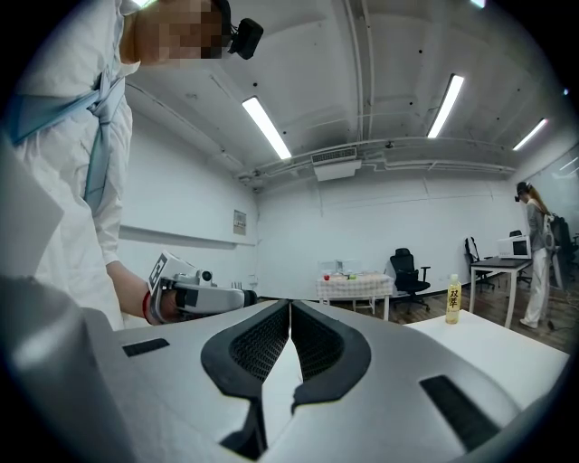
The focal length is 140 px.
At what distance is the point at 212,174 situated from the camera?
2264mm

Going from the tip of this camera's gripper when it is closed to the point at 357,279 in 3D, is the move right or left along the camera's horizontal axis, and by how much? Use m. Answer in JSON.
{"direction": "right", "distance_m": 0.877}

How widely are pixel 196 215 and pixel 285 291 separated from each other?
2422 mm

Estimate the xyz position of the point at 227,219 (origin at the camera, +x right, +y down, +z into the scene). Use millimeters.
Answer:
(-1277, -271, 2595)

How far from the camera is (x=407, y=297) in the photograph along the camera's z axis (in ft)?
6.735

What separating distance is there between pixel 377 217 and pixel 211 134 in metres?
3.447

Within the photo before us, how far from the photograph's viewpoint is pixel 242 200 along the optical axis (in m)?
3.057

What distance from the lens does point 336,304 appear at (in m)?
2.546

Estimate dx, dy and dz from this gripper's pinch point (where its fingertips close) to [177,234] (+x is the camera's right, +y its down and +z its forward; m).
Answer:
(-1.636, -0.025, 1.543)

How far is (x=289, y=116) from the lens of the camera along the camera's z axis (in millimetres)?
1837

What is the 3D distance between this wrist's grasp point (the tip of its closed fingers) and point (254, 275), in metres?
3.440

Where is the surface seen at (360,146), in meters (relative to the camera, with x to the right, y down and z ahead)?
(1.409, -1.740, 2.317)

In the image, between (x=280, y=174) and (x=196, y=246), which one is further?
(x=280, y=174)

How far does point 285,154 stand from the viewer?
2106 millimetres

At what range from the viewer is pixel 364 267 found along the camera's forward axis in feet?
8.352

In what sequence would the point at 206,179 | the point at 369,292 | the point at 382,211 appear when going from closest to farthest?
the point at 369,292, the point at 206,179, the point at 382,211

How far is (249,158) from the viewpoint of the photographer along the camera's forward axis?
104.10 inches

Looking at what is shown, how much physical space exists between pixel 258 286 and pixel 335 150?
135.87 inches

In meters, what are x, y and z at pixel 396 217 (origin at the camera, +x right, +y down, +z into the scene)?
(2.212, -0.320, 2.425)

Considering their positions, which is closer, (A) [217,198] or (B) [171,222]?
(B) [171,222]

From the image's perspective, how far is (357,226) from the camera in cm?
269.5

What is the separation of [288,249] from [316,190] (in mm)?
1535

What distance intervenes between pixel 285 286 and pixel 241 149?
10.144 feet

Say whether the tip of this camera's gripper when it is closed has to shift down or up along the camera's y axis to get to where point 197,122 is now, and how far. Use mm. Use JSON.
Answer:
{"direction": "up", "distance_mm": 1690}

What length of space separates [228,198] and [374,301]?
136.37 inches

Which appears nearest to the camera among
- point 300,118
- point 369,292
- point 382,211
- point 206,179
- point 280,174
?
point 369,292

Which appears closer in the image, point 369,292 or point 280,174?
point 369,292
